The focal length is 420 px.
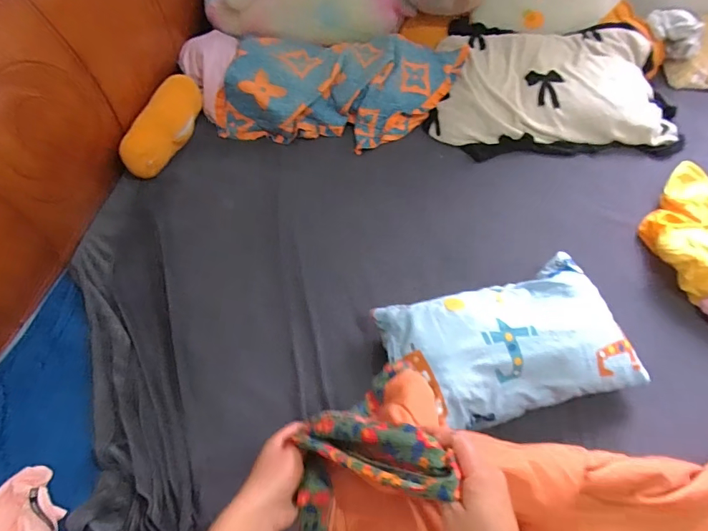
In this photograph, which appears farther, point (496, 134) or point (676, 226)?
point (496, 134)

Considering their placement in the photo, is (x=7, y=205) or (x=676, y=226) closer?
(x=7, y=205)

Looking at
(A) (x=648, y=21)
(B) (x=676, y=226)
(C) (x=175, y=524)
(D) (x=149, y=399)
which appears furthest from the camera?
(A) (x=648, y=21)

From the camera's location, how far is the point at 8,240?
2.498ft

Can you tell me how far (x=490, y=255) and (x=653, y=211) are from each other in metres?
0.407

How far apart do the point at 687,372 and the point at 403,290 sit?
538mm

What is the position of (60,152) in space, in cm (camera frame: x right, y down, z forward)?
(-57.9, -22.4, 83.2)

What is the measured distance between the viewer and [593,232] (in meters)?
0.934

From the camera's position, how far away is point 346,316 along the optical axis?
83.9cm

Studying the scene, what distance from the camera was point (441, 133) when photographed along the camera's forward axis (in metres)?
1.116

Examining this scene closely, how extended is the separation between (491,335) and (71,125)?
2.956ft

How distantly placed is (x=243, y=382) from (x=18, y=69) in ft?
2.201

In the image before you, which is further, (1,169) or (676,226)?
(676,226)

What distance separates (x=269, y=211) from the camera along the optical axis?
95.6 centimetres

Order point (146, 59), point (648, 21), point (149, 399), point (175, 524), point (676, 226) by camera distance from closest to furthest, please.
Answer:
point (175, 524), point (149, 399), point (676, 226), point (146, 59), point (648, 21)

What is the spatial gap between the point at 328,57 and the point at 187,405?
0.911m

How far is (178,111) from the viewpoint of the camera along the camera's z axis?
3.502ft

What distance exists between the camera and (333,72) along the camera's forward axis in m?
1.102

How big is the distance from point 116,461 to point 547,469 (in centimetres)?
64.1

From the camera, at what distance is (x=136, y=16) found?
1019 mm

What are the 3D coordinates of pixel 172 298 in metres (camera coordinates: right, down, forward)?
(-0.358, 0.065, 0.830)

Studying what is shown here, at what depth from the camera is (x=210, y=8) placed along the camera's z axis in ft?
4.092

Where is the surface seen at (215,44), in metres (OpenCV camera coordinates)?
(-0.384, -0.613, 1.171)
